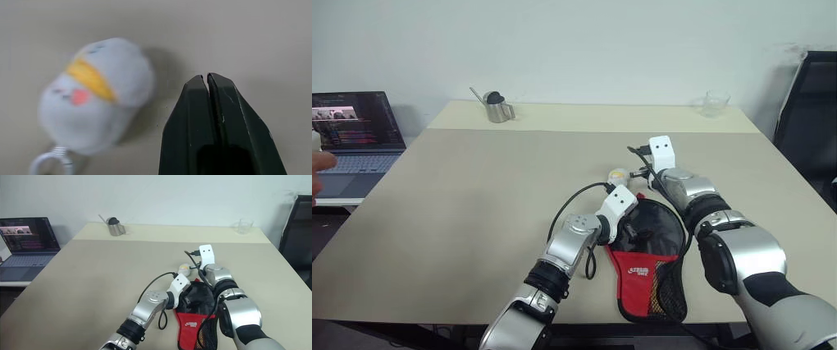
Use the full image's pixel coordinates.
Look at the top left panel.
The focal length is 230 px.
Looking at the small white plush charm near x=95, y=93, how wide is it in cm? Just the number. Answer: 4.9
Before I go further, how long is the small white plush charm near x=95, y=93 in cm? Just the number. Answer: 7.1
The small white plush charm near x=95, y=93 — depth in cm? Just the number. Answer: 12.4
